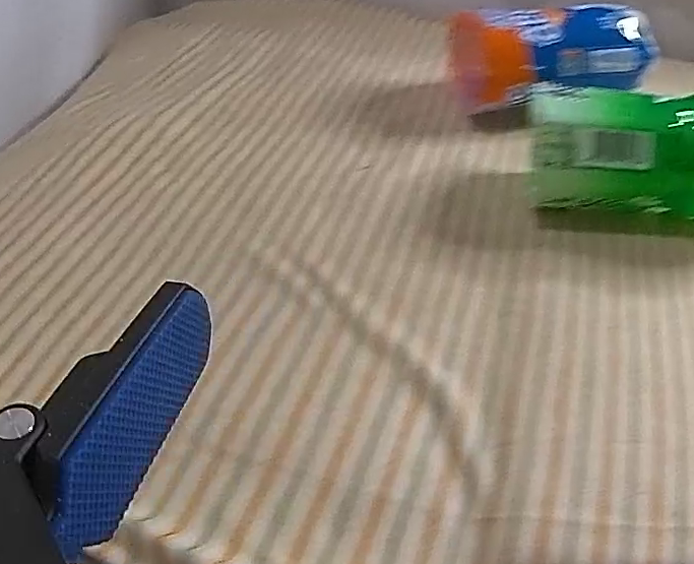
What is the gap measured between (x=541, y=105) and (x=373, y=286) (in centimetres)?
11.4

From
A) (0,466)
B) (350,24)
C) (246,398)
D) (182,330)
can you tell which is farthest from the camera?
(350,24)

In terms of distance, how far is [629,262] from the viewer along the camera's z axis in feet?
0.91

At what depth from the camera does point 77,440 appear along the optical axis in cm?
7.8

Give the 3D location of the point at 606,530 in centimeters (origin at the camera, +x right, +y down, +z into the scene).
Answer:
(8.0, 8.8, 18.6)

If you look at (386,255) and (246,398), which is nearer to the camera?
(246,398)

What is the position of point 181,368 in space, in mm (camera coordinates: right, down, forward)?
(-29, 16, 108)

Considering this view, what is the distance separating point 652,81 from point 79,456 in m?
0.46

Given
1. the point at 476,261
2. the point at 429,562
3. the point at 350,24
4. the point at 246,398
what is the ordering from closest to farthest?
the point at 429,562
the point at 246,398
the point at 476,261
the point at 350,24

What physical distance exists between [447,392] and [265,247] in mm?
108

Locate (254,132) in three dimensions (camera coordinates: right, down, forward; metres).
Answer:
(-0.054, -0.084, 0.352)

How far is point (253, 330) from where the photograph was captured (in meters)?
0.25

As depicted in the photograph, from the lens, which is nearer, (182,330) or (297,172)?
(182,330)

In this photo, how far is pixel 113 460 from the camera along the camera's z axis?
0.09 meters

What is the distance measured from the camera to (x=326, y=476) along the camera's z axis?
0.683 ft

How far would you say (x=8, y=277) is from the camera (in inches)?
10.26

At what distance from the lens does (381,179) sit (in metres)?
0.32

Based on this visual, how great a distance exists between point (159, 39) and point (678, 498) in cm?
45.3

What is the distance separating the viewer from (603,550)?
0.596 ft

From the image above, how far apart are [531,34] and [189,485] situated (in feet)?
0.96

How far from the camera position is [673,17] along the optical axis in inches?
16.89

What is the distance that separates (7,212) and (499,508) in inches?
10.34

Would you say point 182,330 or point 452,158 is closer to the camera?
point 182,330
